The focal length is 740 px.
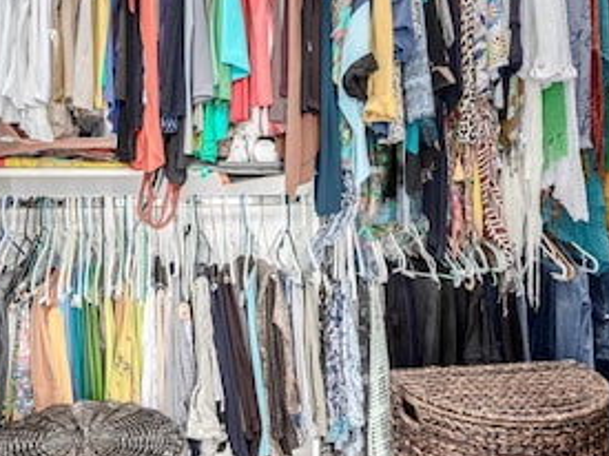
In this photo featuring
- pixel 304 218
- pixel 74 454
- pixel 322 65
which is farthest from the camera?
pixel 304 218

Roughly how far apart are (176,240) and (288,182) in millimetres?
449

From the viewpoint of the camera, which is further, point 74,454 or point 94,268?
point 94,268

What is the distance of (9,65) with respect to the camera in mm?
1927

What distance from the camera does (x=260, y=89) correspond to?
202cm

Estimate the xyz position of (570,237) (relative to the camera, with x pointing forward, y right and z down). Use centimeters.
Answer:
(228, 81, 2)

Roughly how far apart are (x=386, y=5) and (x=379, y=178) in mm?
512

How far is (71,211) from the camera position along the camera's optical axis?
2253mm

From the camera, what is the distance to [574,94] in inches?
82.1

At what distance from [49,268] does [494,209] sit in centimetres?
129

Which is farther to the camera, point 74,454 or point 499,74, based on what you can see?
point 499,74

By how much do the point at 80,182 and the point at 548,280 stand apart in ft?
4.96

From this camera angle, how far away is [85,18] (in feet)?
6.36

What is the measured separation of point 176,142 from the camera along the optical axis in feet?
6.71

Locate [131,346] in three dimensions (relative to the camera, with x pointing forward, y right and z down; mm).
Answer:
(2096, -484, 324)

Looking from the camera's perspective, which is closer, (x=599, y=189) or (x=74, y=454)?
(x=74, y=454)

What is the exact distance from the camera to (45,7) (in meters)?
1.91

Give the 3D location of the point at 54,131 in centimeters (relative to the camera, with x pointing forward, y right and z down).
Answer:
(203, -70, -27)

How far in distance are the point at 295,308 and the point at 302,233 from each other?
0.33m

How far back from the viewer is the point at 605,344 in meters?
2.27

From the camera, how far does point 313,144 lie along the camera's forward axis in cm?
207

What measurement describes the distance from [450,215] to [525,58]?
1.61 ft

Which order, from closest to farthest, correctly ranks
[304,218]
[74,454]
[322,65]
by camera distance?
[74,454] < [322,65] < [304,218]
